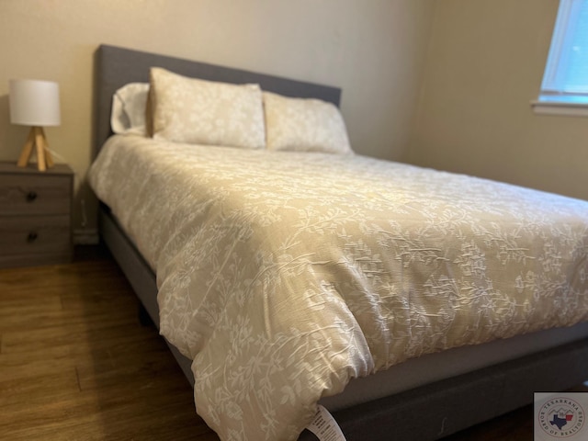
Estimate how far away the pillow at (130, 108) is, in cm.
232.2
